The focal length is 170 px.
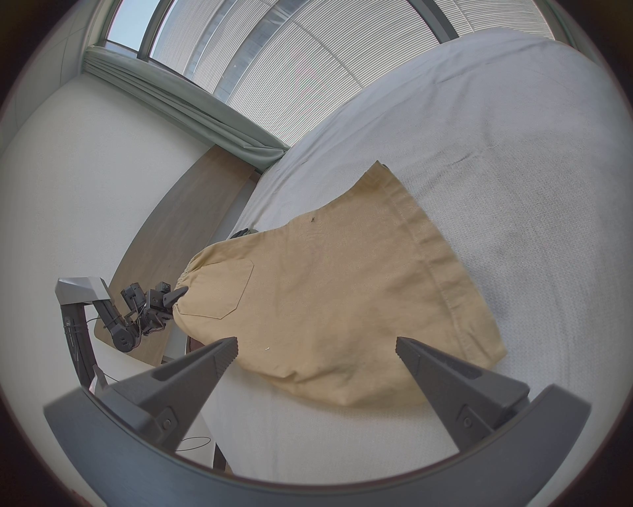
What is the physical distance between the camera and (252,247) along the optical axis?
314mm

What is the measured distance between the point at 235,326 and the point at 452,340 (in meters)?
0.246

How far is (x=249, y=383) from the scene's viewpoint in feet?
0.718

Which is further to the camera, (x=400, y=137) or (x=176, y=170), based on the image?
(x=176, y=170)

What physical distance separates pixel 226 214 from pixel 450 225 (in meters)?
1.179

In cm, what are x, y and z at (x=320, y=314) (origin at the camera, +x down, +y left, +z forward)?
(6.3, -0.6, 17.4)

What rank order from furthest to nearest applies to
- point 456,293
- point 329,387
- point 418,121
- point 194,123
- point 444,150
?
point 194,123 → point 418,121 → point 444,150 → point 329,387 → point 456,293

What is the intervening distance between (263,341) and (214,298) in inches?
5.30

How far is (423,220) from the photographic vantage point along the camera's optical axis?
143 mm

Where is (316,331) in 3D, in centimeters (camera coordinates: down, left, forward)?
(7.9, 0.0, 16.4)

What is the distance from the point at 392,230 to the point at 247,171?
1.376m

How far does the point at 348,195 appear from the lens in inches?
9.25

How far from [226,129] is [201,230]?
735mm

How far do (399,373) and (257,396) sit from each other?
209mm

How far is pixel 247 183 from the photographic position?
3.945ft

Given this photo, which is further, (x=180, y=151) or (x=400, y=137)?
(x=180, y=151)

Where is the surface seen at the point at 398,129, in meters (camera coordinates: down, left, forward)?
(-0.223, -0.149, 0.247)

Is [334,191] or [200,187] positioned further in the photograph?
[200,187]

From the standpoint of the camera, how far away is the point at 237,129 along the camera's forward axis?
3.178 ft

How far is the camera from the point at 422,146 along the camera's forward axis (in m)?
0.187

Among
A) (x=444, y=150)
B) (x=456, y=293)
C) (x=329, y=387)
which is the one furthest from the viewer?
(x=444, y=150)

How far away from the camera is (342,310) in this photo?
160 mm

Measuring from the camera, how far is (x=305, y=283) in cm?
21.1
